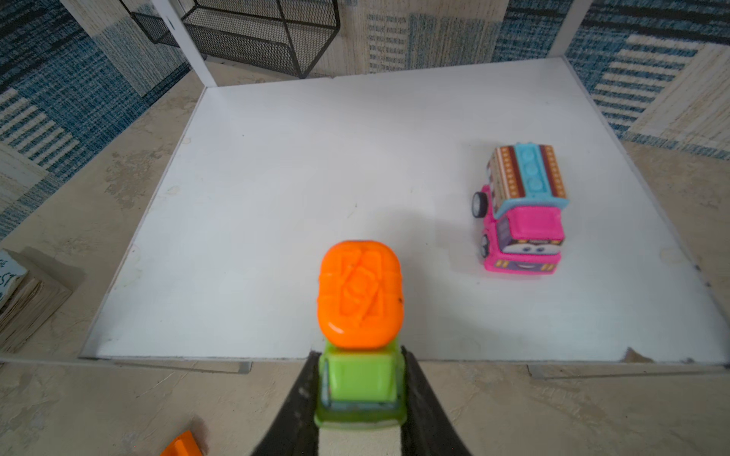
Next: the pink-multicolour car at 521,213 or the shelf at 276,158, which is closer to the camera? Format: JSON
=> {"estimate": "pink-multicolour car"}
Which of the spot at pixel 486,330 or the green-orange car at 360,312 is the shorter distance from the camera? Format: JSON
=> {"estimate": "green-orange car at 360,312"}
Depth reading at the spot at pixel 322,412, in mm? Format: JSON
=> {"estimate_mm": 72}
